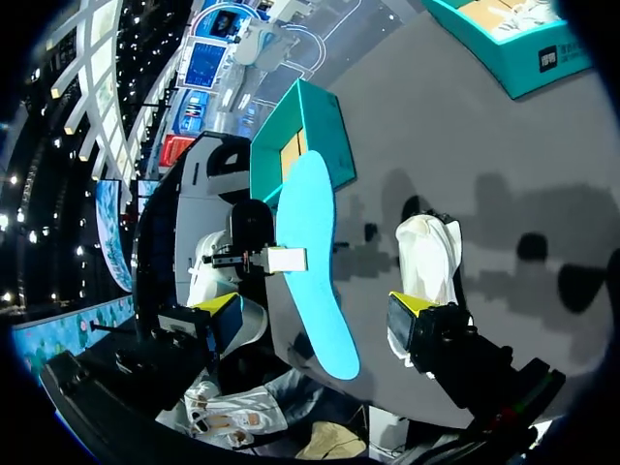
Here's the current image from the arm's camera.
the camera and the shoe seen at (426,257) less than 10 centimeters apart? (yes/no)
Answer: no
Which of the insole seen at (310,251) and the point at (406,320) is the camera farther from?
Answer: the insole seen at (310,251)
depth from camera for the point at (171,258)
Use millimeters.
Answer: about 2091 millimeters
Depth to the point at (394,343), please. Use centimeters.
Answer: about 19.8 centimeters
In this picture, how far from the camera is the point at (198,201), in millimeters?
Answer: about 2286 millimeters
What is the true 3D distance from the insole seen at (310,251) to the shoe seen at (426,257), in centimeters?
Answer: about 17.3 centimeters
